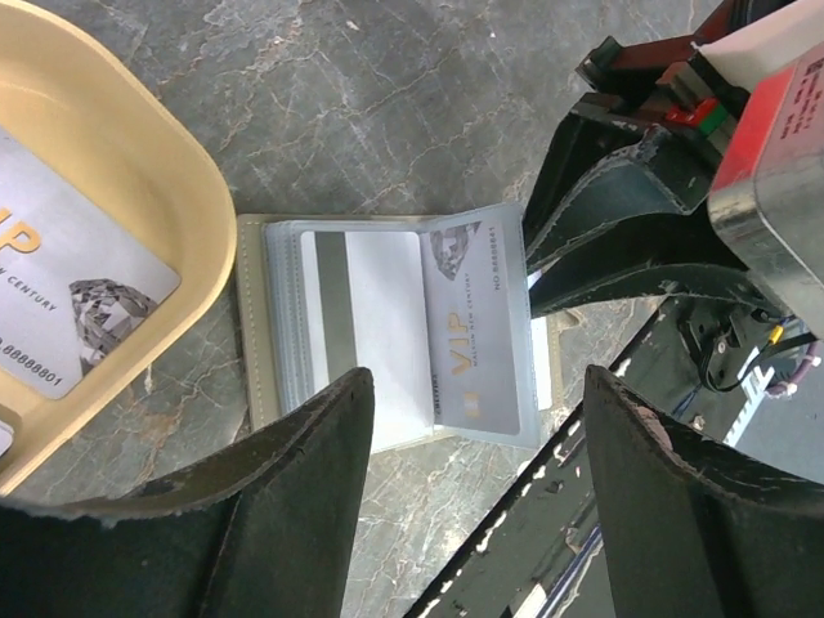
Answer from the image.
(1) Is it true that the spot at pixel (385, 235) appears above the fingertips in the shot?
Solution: Yes.
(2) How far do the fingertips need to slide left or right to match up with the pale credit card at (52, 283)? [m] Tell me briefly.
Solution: Should be 0.133 m left.
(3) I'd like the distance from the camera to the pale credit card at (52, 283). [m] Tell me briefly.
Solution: Maybe 0.173 m.
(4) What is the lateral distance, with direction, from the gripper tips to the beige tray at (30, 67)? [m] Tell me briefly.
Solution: Around 0.133 m left.
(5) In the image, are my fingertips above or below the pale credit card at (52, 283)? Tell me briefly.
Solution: The fingertips appear below the pale credit card at (52, 283) in the image.
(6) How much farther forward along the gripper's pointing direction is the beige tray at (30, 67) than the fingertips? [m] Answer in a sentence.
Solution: I'd say 0.081 m.
